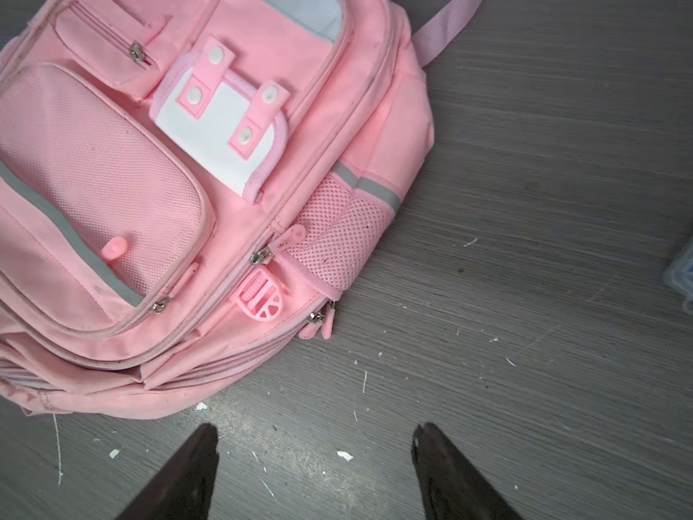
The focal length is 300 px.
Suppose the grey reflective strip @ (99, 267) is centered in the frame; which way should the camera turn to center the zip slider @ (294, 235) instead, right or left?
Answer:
right
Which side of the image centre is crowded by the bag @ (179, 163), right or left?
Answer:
left
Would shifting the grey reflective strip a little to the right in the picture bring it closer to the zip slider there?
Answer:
yes
